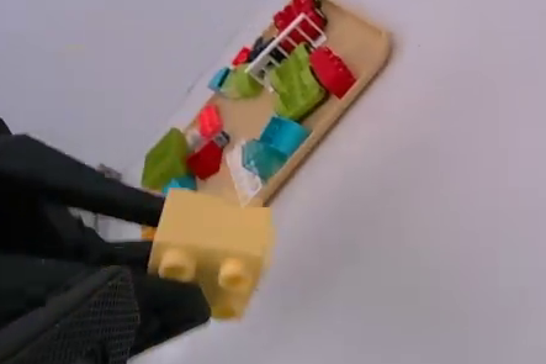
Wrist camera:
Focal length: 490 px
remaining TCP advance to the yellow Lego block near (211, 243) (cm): 3.2
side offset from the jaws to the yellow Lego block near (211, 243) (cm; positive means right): -3.7
